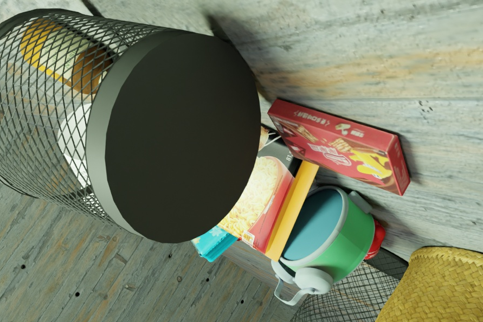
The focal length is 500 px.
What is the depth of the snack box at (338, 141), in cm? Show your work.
Endpoints: (269, 117), (407, 167)
True size ~ 14.6 cm
Size in the image = sqrt((407 - 269)**2 + (167 - 117)**2) = 147 px
Distance from the camera = focal length * true size / size in the image = 500 * 14.6 / 147 = 49.7 cm
